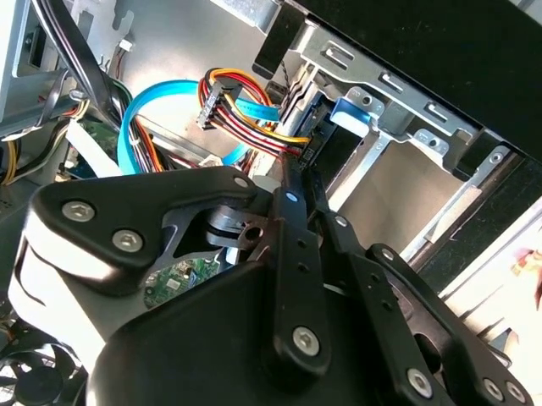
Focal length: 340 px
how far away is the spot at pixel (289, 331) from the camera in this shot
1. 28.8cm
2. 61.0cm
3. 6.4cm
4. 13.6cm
3
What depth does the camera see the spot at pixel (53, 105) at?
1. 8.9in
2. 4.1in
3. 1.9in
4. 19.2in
1
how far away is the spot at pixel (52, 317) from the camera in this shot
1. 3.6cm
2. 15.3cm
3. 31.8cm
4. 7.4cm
4
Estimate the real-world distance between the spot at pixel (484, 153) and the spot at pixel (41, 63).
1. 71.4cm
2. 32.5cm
2
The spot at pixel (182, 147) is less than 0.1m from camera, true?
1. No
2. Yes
1
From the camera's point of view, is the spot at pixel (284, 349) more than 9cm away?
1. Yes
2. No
2
